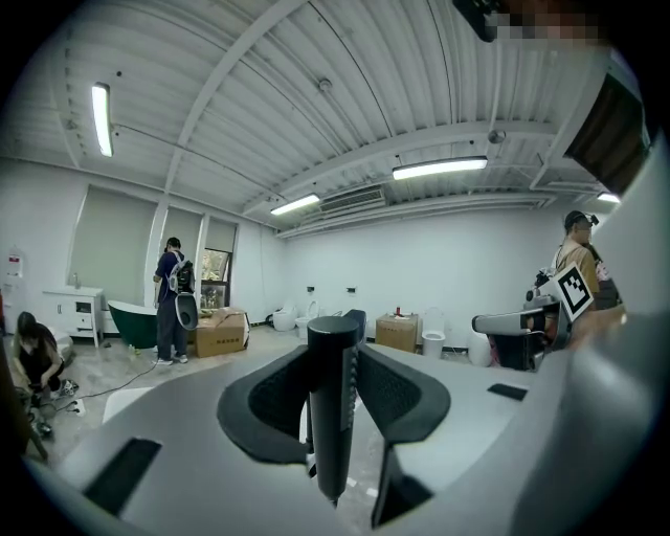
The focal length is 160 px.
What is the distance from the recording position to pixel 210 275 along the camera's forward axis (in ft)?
10.160

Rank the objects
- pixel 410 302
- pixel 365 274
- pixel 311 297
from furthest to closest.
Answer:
pixel 311 297, pixel 365 274, pixel 410 302

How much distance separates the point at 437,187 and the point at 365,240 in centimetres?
176.4

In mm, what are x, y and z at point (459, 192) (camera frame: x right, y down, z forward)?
(2405, -1468, 2269)

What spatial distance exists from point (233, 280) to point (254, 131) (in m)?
3.106

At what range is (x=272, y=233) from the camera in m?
4.401

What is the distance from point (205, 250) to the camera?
296.9 centimetres

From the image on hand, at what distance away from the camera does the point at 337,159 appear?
188.6 cm

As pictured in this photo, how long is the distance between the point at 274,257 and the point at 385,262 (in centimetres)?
307.7

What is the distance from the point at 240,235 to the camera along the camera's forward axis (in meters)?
3.570

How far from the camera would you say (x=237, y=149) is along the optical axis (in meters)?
1.633

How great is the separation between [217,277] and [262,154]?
2842 mm

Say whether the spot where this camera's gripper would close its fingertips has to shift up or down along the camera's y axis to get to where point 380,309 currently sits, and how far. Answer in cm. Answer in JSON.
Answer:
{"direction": "down", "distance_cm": 73.6}

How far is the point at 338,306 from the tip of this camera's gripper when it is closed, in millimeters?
3565

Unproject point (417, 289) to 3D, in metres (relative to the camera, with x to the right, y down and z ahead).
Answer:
(1.653, 0.356, 2.748)

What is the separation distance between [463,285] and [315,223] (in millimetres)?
3277

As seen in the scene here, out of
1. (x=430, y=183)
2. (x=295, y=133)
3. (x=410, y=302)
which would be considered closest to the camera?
(x=295, y=133)

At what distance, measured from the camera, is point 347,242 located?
11.995ft

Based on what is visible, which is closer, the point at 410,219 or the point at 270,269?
the point at 410,219

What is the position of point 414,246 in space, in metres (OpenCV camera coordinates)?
(1.653, -0.476, 2.859)

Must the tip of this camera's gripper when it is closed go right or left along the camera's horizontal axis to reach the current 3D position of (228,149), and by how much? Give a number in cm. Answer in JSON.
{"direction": "left", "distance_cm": 138.1}

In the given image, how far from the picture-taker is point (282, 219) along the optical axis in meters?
4.071

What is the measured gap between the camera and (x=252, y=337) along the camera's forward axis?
2.963 meters

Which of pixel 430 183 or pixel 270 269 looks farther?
pixel 270 269

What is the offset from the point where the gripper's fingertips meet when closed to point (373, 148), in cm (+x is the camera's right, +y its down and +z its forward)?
(52.5, -156.2, 150.3)

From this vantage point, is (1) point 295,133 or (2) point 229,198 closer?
(1) point 295,133

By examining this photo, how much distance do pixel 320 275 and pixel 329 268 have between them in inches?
11.91
